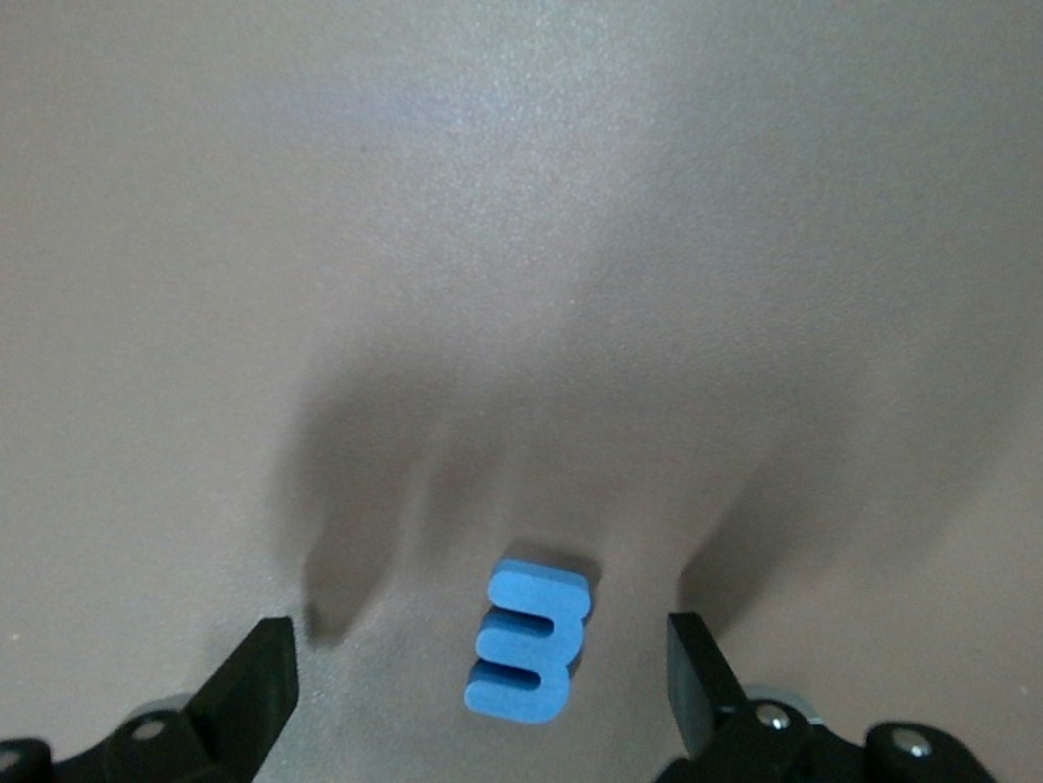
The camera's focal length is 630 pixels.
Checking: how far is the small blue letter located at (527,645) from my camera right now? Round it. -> About 14cm from the camera.
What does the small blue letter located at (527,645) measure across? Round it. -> I'd estimate 2cm.
